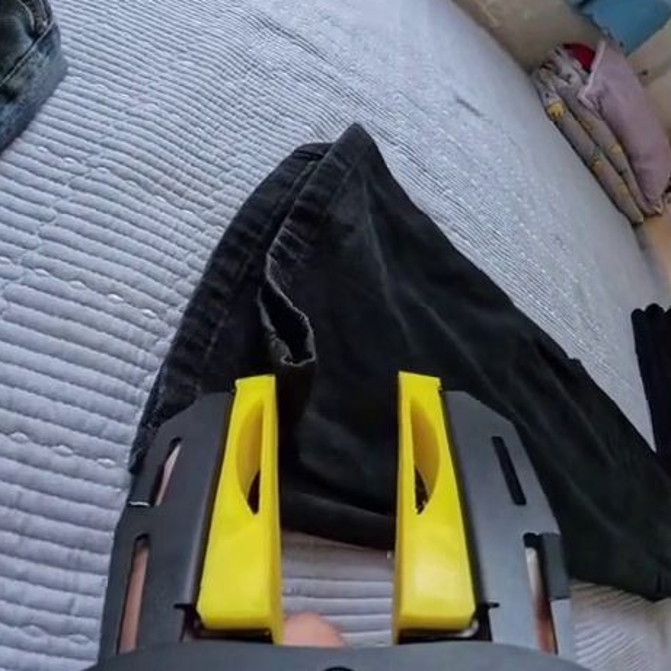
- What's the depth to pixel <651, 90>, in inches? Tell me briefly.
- Maybe 65.2 inches.
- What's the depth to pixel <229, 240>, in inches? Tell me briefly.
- Maybe 10.2 inches.
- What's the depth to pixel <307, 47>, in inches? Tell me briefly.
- Maybe 18.1 inches.
